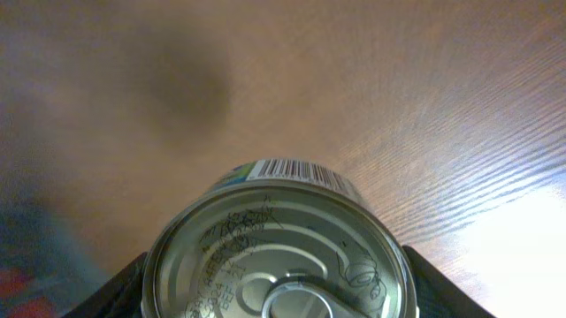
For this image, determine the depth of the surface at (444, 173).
about 20.6 cm
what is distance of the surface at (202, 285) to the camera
about 8.0 cm
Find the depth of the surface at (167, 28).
about 21.9 cm
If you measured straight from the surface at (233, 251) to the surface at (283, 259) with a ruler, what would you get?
about 1.4 cm
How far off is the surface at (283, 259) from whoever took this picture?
about 7.8 cm
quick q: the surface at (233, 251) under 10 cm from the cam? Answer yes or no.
yes
